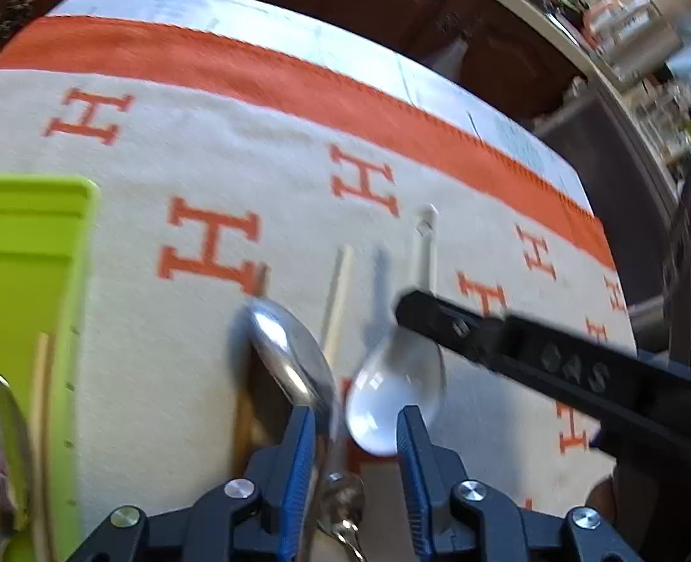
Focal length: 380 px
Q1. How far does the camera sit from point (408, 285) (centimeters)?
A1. Point (408, 285) sits about 21.9 cm away.

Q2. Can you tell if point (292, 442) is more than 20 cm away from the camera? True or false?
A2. false

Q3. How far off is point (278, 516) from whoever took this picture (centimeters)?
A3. Around 6.6 cm.

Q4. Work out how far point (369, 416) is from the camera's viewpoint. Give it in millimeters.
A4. Somewhere near 163 mm.

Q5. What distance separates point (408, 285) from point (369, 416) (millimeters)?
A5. It's about 84 mm.

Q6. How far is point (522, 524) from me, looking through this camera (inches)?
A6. That's 2.3 in.

